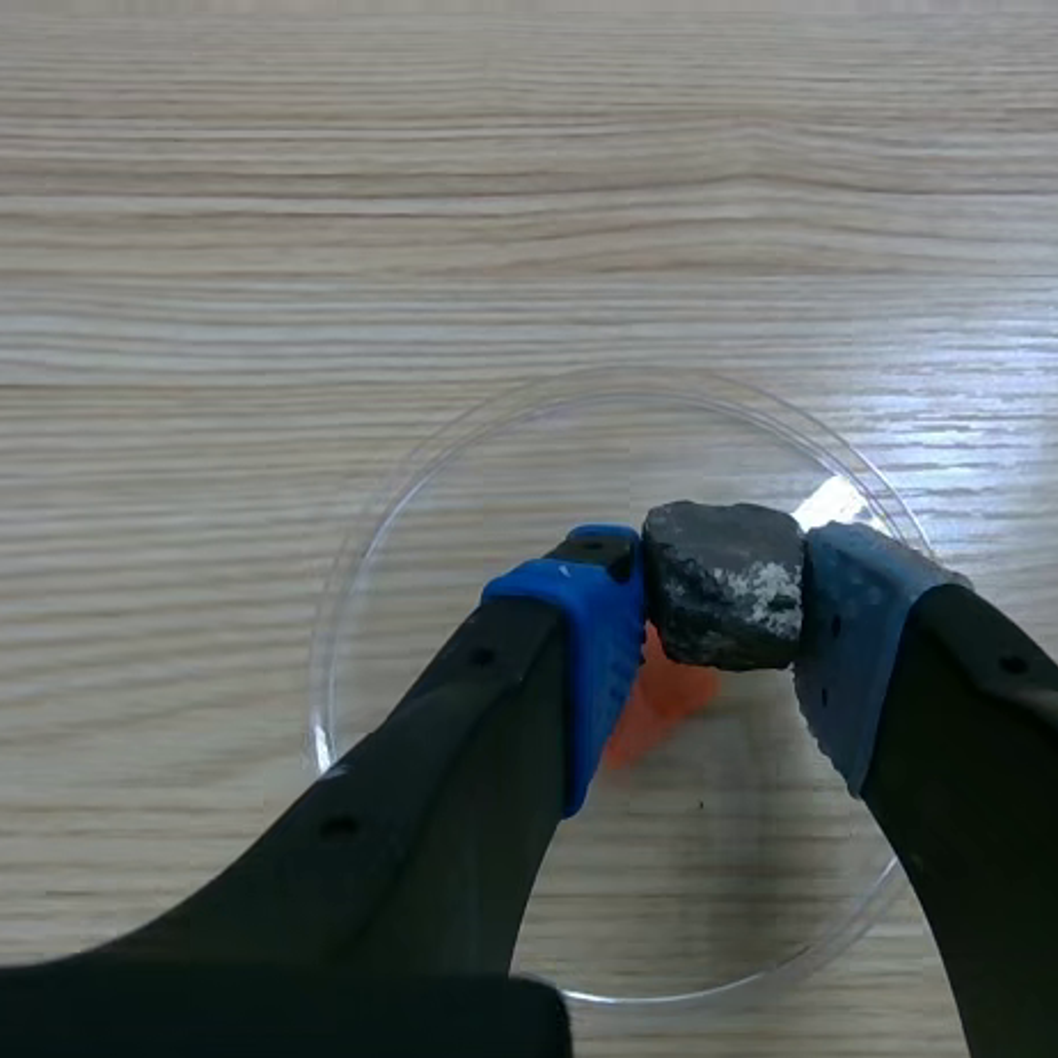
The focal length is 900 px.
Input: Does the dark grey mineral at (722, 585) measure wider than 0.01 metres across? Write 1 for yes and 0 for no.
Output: 1
